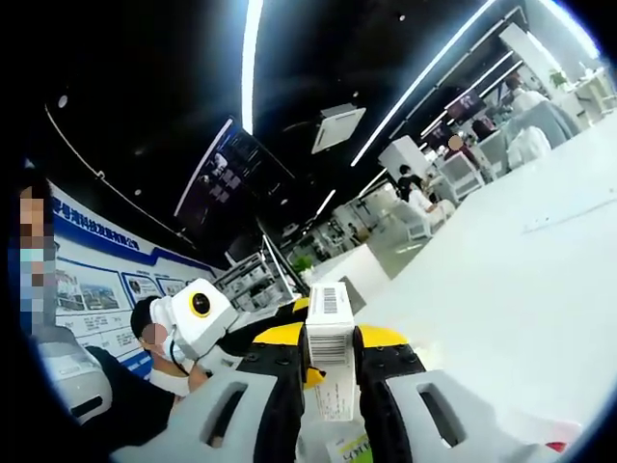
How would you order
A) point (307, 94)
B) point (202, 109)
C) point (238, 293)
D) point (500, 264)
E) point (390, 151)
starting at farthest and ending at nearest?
point (390, 151) > point (238, 293) > point (307, 94) > point (202, 109) > point (500, 264)

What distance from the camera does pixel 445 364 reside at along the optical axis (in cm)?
18.4

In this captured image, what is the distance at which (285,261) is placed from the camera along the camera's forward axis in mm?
884

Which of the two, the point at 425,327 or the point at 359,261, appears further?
the point at 359,261

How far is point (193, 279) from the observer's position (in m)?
3.029

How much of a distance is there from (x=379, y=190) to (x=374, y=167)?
28.98 inches

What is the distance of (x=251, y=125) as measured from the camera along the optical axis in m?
1.883

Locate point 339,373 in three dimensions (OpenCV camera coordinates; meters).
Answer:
(0.007, 0.091, 0.113)

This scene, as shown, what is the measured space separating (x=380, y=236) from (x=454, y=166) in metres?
3.018

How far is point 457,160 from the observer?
2.009 metres

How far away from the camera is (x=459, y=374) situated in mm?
155

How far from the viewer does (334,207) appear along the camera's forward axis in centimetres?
528.0

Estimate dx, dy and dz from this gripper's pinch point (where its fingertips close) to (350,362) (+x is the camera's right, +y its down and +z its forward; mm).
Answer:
(2, 24, -17)

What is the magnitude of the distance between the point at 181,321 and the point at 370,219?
5056mm

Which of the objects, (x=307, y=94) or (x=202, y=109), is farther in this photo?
(x=307, y=94)

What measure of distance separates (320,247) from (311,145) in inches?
99.07

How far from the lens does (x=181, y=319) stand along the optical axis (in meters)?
0.144

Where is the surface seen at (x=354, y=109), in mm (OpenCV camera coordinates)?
(402, -2079, 2897)

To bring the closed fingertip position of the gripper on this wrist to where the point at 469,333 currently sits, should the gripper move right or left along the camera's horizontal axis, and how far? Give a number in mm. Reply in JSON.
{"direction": "right", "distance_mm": 173}

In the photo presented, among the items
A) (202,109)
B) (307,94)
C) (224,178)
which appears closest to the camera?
(224,178)

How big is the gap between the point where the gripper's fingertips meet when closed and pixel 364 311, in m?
0.503

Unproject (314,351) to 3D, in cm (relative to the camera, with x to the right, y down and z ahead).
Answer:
(-0.9, 6.9, 10.8)

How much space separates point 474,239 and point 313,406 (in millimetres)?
570

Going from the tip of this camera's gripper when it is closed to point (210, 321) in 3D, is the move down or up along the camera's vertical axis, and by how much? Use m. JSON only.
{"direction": "down", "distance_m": 0.030}

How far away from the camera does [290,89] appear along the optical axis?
203.9 centimetres

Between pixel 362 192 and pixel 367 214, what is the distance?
0.668 metres

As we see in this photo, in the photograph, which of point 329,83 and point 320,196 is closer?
point 329,83
